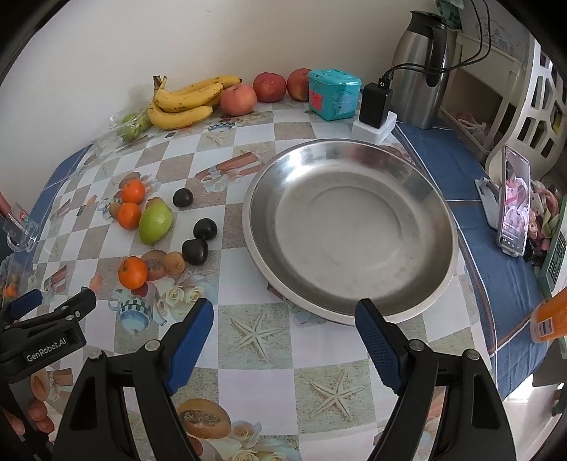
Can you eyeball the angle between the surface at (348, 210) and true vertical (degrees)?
89
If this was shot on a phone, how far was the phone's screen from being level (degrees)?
33
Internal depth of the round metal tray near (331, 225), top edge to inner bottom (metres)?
0.032
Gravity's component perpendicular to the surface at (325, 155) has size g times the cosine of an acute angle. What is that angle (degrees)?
58
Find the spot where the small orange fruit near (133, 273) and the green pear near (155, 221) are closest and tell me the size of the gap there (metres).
0.026
